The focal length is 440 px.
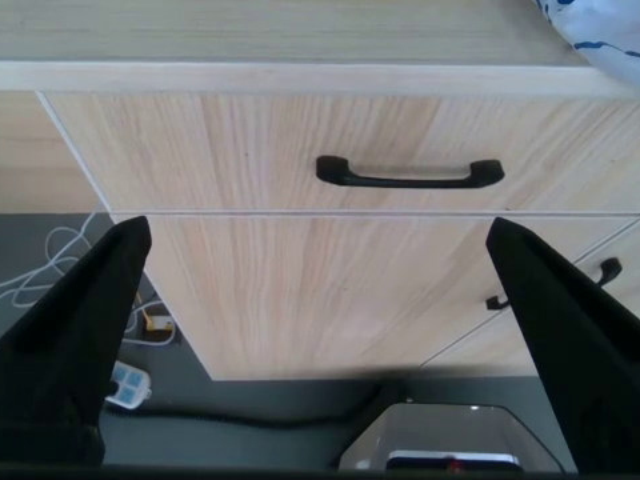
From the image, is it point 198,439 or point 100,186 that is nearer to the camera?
point 100,186

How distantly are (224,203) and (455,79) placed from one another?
173mm

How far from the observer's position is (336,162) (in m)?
0.276

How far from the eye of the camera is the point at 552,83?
0.764 ft

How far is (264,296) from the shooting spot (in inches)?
19.01

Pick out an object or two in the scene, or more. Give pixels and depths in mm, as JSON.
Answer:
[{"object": "drawer", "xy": [264, 147], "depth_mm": 264}]

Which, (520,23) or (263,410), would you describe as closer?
(520,23)

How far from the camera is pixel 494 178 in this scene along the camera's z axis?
28.9 cm

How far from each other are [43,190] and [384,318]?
2.702ft

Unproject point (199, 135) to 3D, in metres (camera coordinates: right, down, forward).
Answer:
(-0.071, -0.061, 0.251)

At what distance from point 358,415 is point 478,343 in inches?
13.26

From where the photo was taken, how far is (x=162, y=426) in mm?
855

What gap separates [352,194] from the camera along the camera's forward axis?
31.4cm

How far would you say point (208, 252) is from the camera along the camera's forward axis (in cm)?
38.3

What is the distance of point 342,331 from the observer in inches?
24.50

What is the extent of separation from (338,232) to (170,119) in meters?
0.170

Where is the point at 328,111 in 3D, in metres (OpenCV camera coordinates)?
(0.004, -0.071, 0.241)

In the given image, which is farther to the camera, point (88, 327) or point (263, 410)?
point (263, 410)
